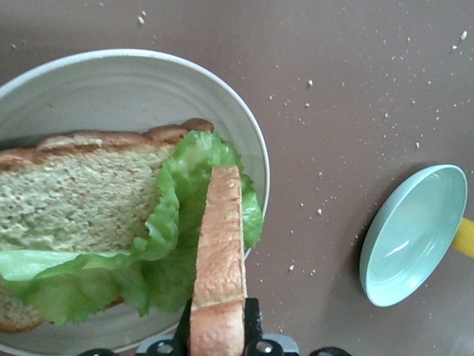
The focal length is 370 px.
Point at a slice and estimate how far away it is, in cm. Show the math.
Pixel: (219, 285)
Edges: (194, 284), (245, 287)
Size in the image = √((245 − 194)² + (287 − 284)²) = 51 px
Physical size ≈ 1.9 cm
Distance = focal length × physical size ÷ size in the image = 370 × 1.9 ÷ 51 = 13.8 cm
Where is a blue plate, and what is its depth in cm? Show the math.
Pixel: (411, 233)
Edges: (371, 300), (452, 165)
Size in the image = √((452 − 371)² + (300 − 165)²) = 157 px
Physical size ≈ 19.1 cm
Distance = focal length × physical size ÷ size in the image = 370 × 19.1 ÷ 157 = 45.0 cm
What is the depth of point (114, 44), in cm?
20.0
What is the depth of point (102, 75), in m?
0.186
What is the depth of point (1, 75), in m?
0.177
